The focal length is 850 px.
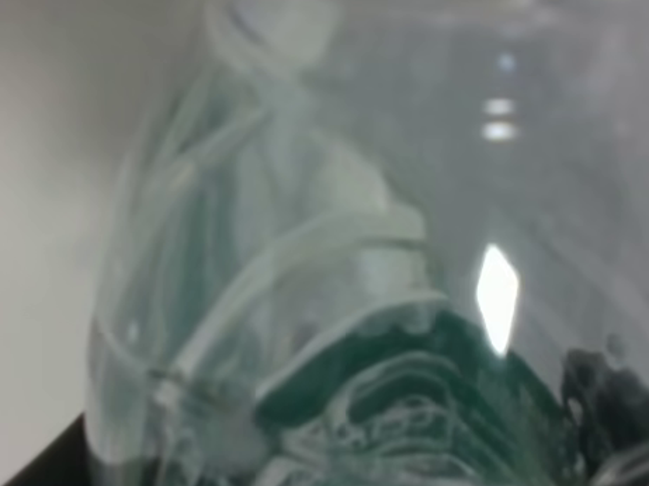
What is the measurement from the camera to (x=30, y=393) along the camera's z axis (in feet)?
0.733

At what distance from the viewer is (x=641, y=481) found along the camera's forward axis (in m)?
0.112

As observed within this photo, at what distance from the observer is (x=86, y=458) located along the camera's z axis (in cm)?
10.5

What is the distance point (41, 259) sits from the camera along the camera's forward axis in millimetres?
218

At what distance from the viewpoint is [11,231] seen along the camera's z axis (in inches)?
8.25

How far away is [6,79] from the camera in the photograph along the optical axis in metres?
0.214

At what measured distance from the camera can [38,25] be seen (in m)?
0.219

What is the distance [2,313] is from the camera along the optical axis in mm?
210
